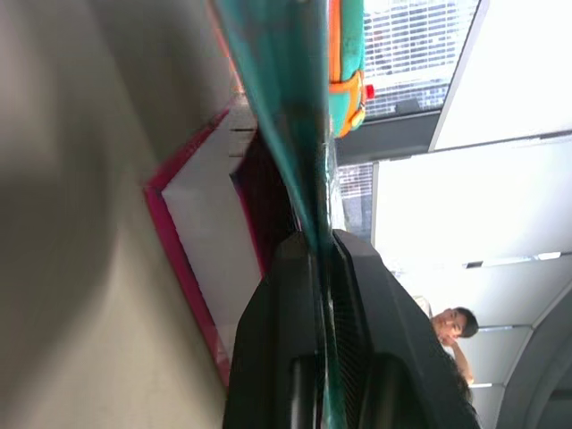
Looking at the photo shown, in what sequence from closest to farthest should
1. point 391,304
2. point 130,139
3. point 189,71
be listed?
point 391,304
point 130,139
point 189,71

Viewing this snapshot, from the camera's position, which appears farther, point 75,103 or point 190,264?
point 190,264

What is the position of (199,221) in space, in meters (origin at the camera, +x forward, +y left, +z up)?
(0.108, 0.026, -0.002)

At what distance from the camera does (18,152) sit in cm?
6.3

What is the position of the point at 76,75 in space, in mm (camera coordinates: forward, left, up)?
(79, 48, 32)

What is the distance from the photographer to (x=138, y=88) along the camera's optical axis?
0.104m

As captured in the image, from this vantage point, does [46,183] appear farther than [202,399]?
No

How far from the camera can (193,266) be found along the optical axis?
11.6cm

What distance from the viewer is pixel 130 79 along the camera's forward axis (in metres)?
0.101

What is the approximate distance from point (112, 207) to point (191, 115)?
0.064 metres

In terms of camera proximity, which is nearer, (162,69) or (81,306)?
(81,306)

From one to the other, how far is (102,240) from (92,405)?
0.035 meters

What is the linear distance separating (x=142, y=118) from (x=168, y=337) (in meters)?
0.065

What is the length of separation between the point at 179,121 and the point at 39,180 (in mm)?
65

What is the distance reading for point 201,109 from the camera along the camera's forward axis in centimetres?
15.1

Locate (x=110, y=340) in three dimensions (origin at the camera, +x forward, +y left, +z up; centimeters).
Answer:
(8.0, 4.0, -2.9)

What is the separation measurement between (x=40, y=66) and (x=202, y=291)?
7.9 cm

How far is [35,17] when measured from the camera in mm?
70

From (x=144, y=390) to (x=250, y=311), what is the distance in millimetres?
46

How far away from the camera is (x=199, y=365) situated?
117mm

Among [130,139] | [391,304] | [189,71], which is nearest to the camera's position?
[391,304]

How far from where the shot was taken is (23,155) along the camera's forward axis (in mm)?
64

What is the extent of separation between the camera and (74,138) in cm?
7.6
